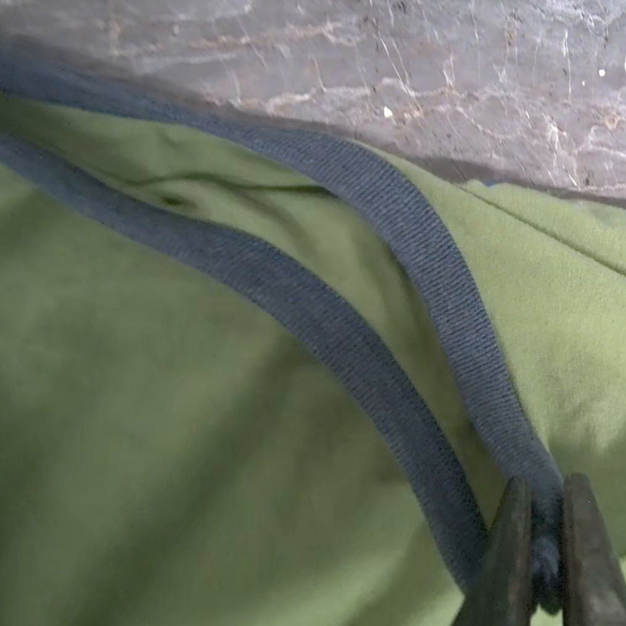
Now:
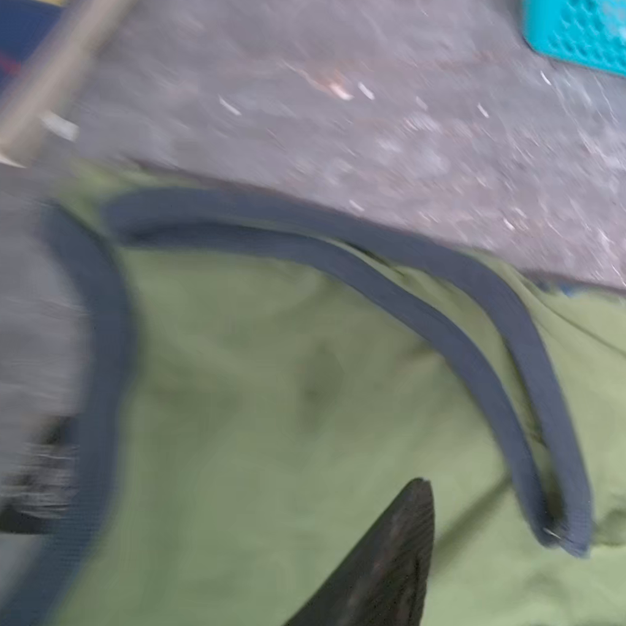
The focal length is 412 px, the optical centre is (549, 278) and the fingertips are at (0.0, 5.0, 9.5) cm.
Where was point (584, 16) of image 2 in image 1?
out of view
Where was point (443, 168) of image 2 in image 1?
[244, 4]
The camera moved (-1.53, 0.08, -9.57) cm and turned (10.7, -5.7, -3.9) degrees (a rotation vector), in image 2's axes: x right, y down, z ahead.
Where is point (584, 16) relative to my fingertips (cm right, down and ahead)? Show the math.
Match in image 1: out of view, so can't triangulate
Depth by eye: about 26.4 cm
Right of the camera: about 2.2 cm
Down from the camera: about -15.7 cm
From the fingertips = (right, down, depth) - fingertips = (2.2, -15.7, 26.4) - (0.0, 5.0, 9.5) = (2.2, -20.7, 16.9) cm
Is that point where the fingertips would close? no
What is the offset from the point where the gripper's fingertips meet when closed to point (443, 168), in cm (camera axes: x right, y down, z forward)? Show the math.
Match in image 1: (244, 4)
Lens distortion: small
Corrected for the turn = (244, 4) rotated by (-10.7, 5.7, 3.9) degrees = (342, 101)
Shift in x = 342 - 443 = -101 px
Pixels from centre = 342 - 549 = -207 px
Depth = (focal length * move right - pixels from centre * move ahead) / shift = (412 * (-1.53) - (-207) * (-9.57)) / (-101) = (-630.36 - 1980.99) / (-101) = -2611.35 / (-101) = 25.9 cm
Right of the camera: about -6.6 cm
Down from the camera: about -6.5 cm
From the fingertips = (right, down, depth) - fingertips = (-6.6, -6.5, 25.9) - (0.0, 5.0, 9.5) = (-6.6, -11.5, 16.4) cm
Is that point where the fingertips would close? no
